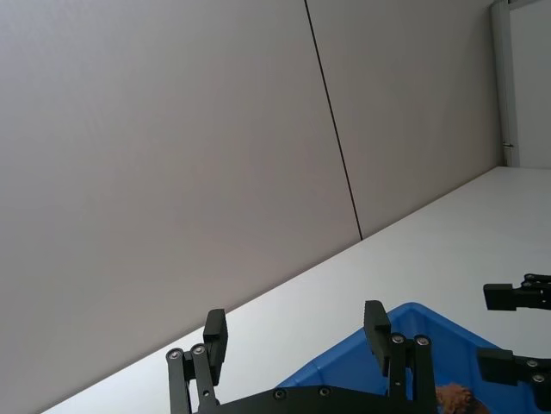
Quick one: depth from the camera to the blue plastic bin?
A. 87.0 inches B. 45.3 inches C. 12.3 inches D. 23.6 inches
C
